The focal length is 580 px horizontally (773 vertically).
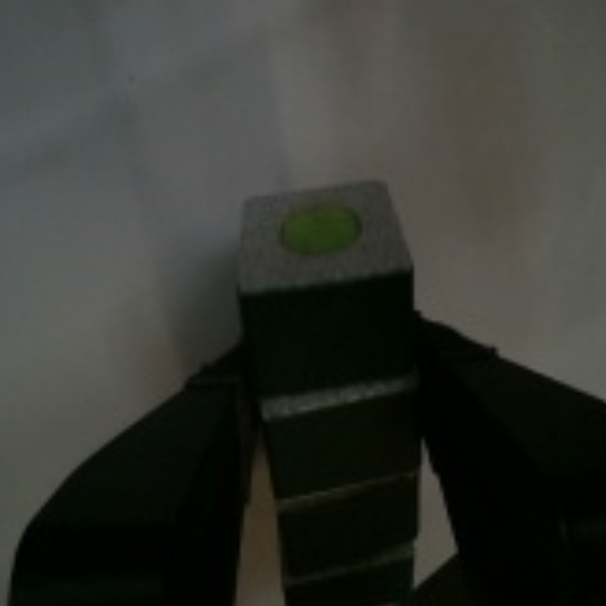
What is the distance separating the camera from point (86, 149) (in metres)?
0.175

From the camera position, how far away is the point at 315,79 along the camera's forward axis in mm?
191

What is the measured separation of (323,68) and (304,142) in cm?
2.0

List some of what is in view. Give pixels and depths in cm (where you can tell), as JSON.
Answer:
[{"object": "white board", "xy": [256, 79], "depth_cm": 18.6}, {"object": "stacked blocks", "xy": [330, 338]}]

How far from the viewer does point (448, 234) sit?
0.218m

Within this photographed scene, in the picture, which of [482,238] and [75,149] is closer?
[75,149]

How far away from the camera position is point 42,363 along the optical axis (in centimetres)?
18.4

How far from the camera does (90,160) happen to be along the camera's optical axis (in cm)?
17.5

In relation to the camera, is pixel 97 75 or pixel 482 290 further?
pixel 482 290

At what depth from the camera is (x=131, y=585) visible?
0.071 m

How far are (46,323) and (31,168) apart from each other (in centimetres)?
3.6

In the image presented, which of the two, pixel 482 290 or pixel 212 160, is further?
pixel 482 290

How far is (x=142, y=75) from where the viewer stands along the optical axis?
0.175 meters

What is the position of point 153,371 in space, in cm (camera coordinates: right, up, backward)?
(-4.9, -1.7, -19.4)

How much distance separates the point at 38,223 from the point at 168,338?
4.8cm

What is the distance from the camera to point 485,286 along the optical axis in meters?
0.227

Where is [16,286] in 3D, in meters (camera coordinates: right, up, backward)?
(-0.088, 0.004, -0.181)

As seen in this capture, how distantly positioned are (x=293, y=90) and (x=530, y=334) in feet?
0.411
